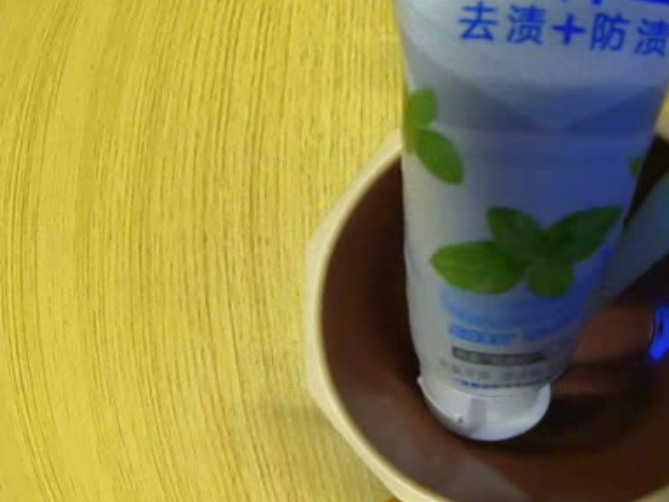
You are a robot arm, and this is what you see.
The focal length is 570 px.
Estimate how far from the lens the cup at (544, 492) is. I need it in centimetres.
Answer:
About 10 centimetres
I'm trying to figure out if pixel (429, 267) or pixel (215, 39) is closer to the camera. Which?
Answer:
Pixel (429, 267)
Estimate the camera's range to pixel (349, 117). I need it in centimetres.
Answer:
About 24 centimetres
If I'm looking through this camera, how far away is pixel (248, 462)? I need it in centimetres.
Answer:
About 23 centimetres
Find the depth of pixel (436, 81). I need it in centimetres.
Answer:
About 6 centimetres
dist the cup at (544, 492) to pixel (248, 462)? I need it in centimetres.
Answer:
About 17 centimetres
Pixel (535, 94) — depth? I need it in centimetres.
Answer:
About 6 centimetres
